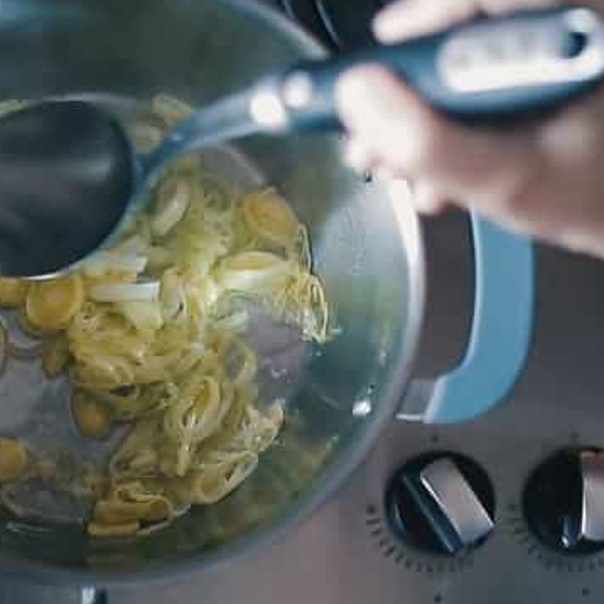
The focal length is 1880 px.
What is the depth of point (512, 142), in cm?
57.5
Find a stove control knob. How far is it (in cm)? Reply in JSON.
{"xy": [441, 503], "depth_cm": 76.0}
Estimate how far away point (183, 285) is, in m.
0.810
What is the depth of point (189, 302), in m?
0.810
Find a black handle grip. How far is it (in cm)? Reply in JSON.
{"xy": [461, 71], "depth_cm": 55.0}
